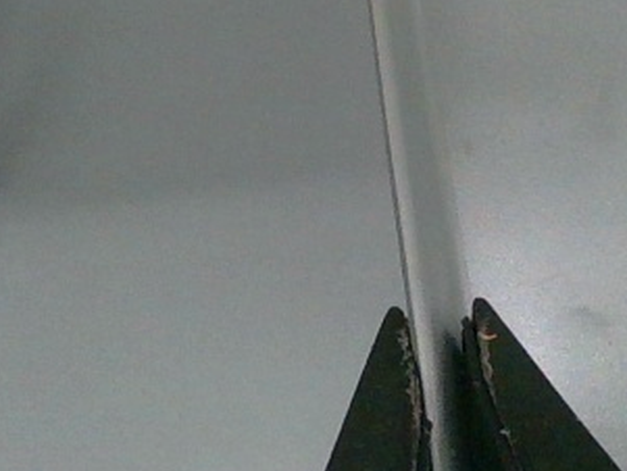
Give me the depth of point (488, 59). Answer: 12.3 centimetres
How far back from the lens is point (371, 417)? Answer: 7.9 centimetres
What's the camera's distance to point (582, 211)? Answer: 10.9 centimetres
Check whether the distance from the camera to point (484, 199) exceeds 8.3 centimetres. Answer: yes
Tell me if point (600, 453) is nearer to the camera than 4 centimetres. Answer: no
